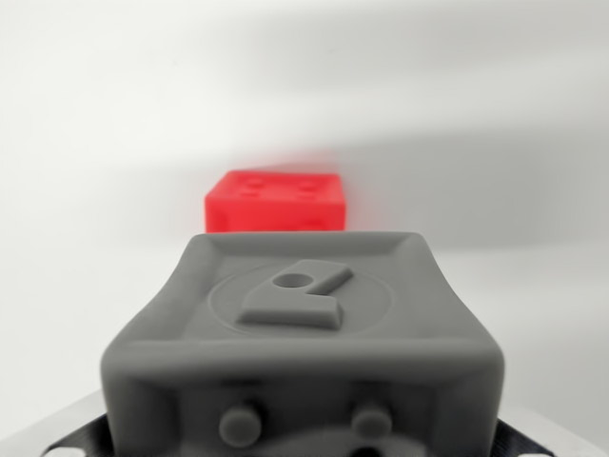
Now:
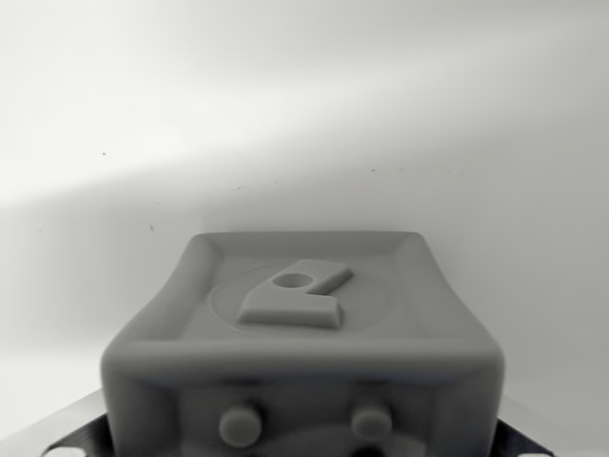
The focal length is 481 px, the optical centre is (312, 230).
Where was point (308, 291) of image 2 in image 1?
moved
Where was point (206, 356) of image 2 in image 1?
moved
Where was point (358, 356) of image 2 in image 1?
moved
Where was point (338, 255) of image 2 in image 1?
moved
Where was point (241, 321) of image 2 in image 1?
moved
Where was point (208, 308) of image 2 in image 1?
moved
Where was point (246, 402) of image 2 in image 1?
moved
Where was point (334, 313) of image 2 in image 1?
moved
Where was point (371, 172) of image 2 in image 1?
out of view
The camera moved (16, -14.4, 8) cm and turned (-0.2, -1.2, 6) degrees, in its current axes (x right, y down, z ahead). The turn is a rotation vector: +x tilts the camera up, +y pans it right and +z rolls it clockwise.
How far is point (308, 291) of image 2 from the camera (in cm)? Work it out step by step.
Same point in image 1: it moved, so can't triangulate
Depth by eye ≈ 8.6 cm
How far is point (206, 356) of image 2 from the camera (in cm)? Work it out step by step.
Same point in image 1: it moved, so can't triangulate
Depth by eye ≈ 6.9 cm
